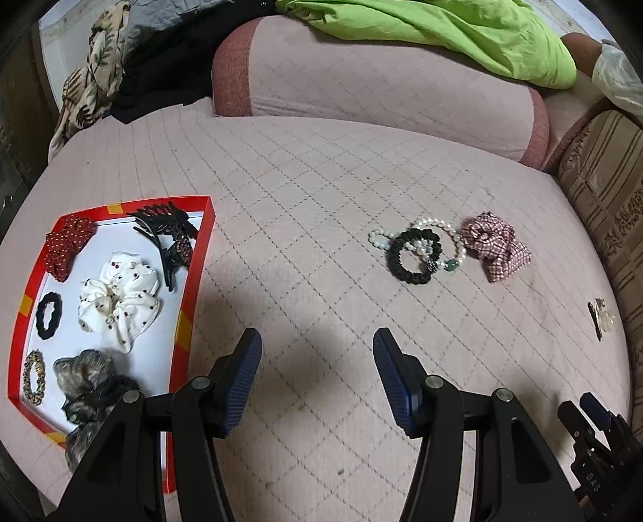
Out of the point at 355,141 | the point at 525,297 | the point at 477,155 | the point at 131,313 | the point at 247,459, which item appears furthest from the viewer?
the point at 477,155

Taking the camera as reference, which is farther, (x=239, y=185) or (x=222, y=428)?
(x=239, y=185)

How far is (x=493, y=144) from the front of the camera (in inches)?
16.21

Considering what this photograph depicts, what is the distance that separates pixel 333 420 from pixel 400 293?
125mm

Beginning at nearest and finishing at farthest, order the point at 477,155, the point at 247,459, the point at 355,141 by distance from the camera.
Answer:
the point at 247,459
the point at 355,141
the point at 477,155

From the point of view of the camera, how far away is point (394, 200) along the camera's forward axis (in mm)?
280

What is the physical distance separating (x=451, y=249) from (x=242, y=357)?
244 mm

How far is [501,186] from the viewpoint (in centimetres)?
33.3

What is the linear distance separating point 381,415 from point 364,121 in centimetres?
47.3

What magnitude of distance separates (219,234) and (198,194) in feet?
0.252

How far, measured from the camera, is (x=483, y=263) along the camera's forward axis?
0.245 metres

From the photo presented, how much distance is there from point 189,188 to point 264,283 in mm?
173

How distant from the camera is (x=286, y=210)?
25.9 cm

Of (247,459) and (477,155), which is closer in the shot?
(247,459)

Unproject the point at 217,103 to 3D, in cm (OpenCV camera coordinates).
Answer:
(-21.1, -32.7, 40.7)

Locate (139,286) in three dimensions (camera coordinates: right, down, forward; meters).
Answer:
(-0.148, 0.019, 0.163)

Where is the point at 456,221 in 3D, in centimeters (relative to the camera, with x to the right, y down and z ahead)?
(16.5, -4.9, 27.2)

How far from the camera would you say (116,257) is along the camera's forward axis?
164mm

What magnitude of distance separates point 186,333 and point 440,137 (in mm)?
535

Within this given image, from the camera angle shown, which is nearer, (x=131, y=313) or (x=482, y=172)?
(x=131, y=313)

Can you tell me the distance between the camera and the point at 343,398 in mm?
164

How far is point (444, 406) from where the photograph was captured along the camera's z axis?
0.196ft

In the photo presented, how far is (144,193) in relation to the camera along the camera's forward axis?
0.266m
